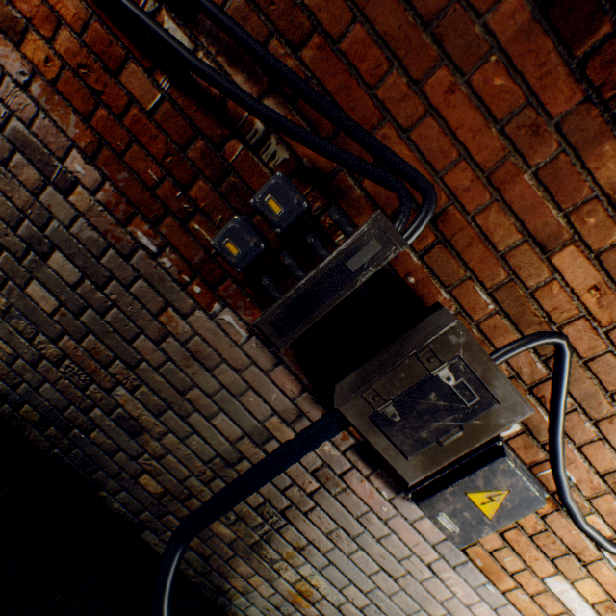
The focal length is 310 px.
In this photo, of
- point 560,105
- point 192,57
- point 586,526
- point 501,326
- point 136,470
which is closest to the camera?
point 560,105

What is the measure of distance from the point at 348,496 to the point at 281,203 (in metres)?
1.28

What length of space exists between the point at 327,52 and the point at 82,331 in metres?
1.40

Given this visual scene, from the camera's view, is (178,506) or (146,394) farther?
(178,506)

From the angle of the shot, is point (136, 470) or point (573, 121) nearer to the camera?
point (573, 121)

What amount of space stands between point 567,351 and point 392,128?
2.92 feet

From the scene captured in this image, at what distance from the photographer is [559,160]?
0.84 metres

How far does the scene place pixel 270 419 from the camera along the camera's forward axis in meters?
1.33

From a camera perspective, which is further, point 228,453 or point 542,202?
point 228,453

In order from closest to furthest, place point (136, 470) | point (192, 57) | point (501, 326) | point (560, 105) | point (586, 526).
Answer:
point (560, 105) → point (192, 57) → point (501, 326) → point (586, 526) → point (136, 470)

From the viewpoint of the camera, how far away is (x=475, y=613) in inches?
58.4

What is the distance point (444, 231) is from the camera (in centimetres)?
99

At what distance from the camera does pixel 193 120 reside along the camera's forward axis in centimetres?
102

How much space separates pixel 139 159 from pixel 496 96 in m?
1.13

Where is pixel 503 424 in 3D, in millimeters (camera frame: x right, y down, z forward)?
(599, 357, 941)

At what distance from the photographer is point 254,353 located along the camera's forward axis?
1249 mm

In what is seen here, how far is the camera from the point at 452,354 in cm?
90

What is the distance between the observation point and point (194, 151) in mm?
1053

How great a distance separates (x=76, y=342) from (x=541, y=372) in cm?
185

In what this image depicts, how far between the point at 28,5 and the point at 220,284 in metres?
1.07

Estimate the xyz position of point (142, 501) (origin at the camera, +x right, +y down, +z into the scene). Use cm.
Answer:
(-83, 98, 155)

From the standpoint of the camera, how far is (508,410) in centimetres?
93

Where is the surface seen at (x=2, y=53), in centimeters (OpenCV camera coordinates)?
(-105, -87, 105)
